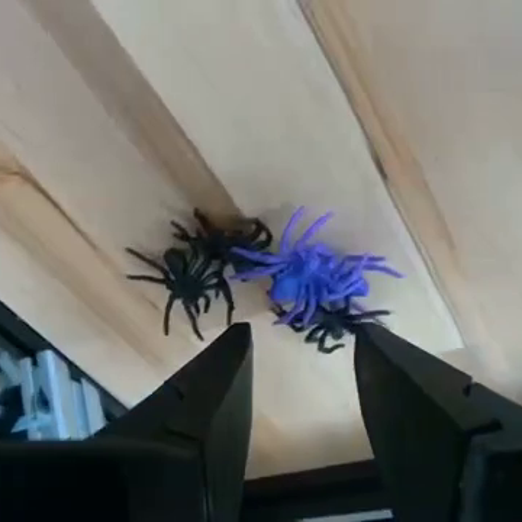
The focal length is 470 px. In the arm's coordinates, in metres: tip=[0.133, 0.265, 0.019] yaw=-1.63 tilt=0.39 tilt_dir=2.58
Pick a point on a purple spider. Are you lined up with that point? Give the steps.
Purple spider: pixel (316, 276)
Where the gripper would land: (321, 283)
Gap right in the image ≈ -0.001 m
Gap up in the image ≈ 0.002 m
Image right, in the arm's axes = (cos(yaw), sin(yaw)) = (cos(-1.63), sin(-1.63)) = (-0.059, -0.998)
Image up, in the arm's axes = (-sin(yaw), cos(yaw)) = (0.998, -0.059)
Move = gap right · image right + gap up · image up = -0.001 · (-0.059, -0.998) + 0.002 · (0.998, -0.059) = (0.002, 0.001) m
Goal = tip + move = (0.133, 0.265) + (0.002, 0.001) = (0.135, 0.266) m
Distance to move = √(0.002² + 0.001²) = 0.002 m
Lined up (within 0.02 m)? 0.002 < 0.02, so yes
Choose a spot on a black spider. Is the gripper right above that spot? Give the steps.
Black spider: pixel (187, 280)
Where the gripper would land: (321, 283)
Gap right in the image ≈ -0.039 m
Gap up in the image ≈ -0.007 m
Image right, in the arm's axes = (cos(yaw), sin(yaw)) = (cos(-1.63), sin(-1.63)) = (-0.059, -0.998)
Image up, in the arm's axes = (-sin(yaw), cos(yaw)) = (0.998, -0.059)
Move = gap right · image right + gap up · image up = -0.039 · (-0.059, -0.998) + (-0.007) · (0.998, -0.059) = (-0.005, 0.039) m
Goal = tip + move = (0.133, 0.265) + (-0.005, 0.039) = (0.128, 0.304) m
Distance to move = √((-0.005)² + 0.039²) = 0.039 m
Lined up (within 0.02 m)? 0.039 ≥ 0.02, so no
